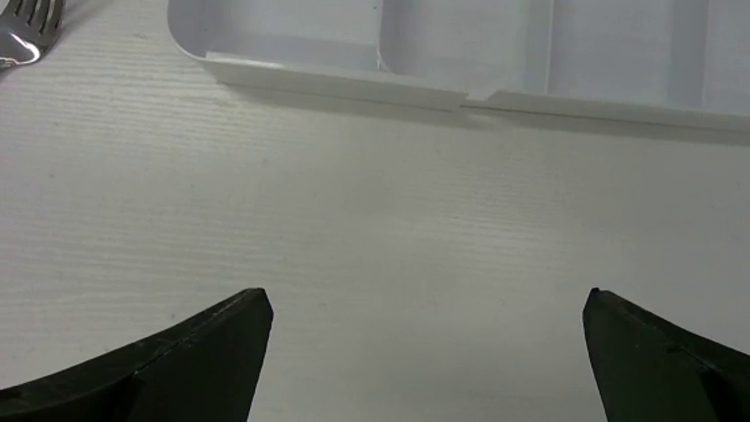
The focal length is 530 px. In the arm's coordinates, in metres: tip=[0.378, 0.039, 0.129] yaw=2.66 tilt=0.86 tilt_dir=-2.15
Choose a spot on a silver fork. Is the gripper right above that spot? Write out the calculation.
Silver fork: at (28, 24)
Where the gripper would land: (400, 268)
Error right in the picture: about -0.180 m
Error up in the picture: about 0.122 m
Picture right, in the arm's axes = (cos(yaw), sin(yaw)) = (cos(2.66), sin(2.66)) = (-0.886, 0.463)
Picture up, in the arm's axes = (-sin(yaw), cos(yaw)) = (-0.463, -0.886)
Move = error right * picture right + error up * picture up = -0.180 * (-0.886, 0.463) + 0.122 * (-0.463, -0.886) = (0.103, -0.191) m
New position = tip + move = (0.378, 0.039) + (0.103, -0.191) = (0.481, -0.152) m
Length of the move = sqrt(0.103^2 + (-0.191)^2) = 0.217 m
Lined up (within 0.02 m)? 0.217 >= 0.02, so no
